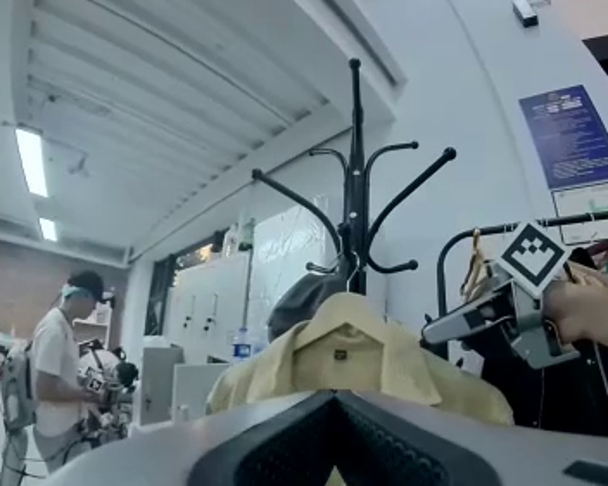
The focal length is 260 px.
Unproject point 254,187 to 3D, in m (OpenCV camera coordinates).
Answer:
(-0.424, -0.476, 2.219)

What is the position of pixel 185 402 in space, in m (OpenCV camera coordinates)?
(-0.431, 0.556, 0.796)

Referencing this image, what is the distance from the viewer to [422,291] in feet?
3.152

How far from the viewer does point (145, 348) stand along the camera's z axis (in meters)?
1.174

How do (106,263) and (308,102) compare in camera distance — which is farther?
(106,263)

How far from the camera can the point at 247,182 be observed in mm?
2177

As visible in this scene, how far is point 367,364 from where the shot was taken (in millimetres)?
340

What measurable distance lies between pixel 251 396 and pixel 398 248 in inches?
36.69

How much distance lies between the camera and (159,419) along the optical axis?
3.588ft

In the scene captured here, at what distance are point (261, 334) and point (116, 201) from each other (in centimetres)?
329.8

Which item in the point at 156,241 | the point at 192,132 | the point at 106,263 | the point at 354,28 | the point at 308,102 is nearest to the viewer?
the point at 354,28

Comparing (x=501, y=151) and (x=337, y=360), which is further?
(x=501, y=151)

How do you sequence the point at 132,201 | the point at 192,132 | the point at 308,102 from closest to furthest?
the point at 308,102 < the point at 192,132 < the point at 132,201

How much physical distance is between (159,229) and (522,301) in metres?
4.166

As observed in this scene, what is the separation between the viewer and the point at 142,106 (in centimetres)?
164.2

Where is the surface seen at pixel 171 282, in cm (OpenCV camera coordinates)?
(-202.5, 58.3, 376.1)

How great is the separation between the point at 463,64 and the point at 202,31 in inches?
54.21

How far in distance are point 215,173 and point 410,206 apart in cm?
201.3

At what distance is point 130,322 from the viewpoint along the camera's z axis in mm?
3811

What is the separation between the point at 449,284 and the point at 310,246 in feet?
1.821

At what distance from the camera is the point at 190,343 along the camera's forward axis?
129.9 cm

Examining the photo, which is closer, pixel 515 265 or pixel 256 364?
pixel 515 265

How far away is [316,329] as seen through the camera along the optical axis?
0.370 m
